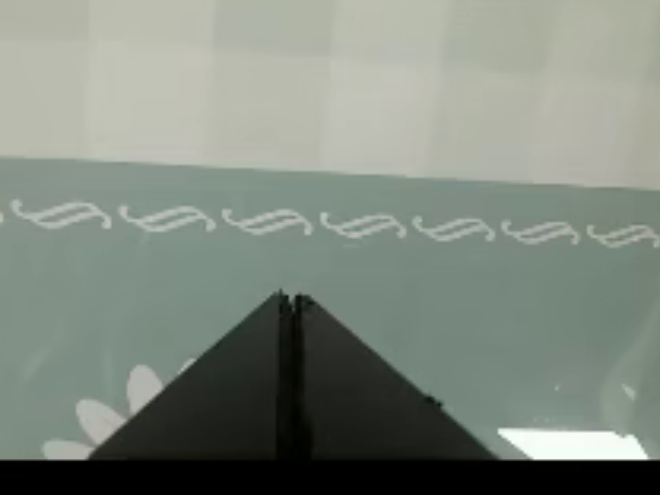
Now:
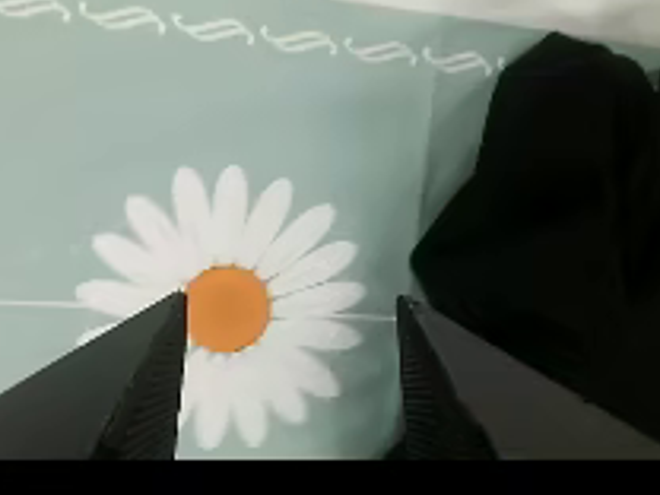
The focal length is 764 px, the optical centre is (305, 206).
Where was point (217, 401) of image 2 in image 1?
out of view
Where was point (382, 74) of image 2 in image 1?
[360, 249]
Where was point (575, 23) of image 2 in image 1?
[591, 174]
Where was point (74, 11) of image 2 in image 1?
[4, 214]
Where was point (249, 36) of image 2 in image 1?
[204, 223]
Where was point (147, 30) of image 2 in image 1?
[88, 226]
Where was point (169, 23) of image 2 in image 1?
[112, 217]
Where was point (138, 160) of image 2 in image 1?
[87, 361]
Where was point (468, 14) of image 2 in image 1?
[461, 175]
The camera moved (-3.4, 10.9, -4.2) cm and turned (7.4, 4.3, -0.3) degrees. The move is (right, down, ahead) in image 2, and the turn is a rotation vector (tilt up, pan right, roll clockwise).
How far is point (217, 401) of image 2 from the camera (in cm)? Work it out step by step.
Match in image 1: out of view, so can't triangulate
Estimated depth ~ 32.5 cm
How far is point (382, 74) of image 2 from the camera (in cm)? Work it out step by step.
Match in image 1: (360, 249)
Lens distortion: small
With the camera's turn undone = (360, 249) rotated by (-7.4, -4.3, 0.3) degrees = (302, 349)
Parallax in y = 349 - 74 = 275 px
Pixels from centre = 349 - 206 = 143 px
Depth = (focal length * move down - pixels from centre * move ahead) / parallax = (764 * 10.9 - 143 * (-4.2)) / 275 = (8327.6 - (-600.6)) / 275 = 8928.2 / 275 = 32.5 cm
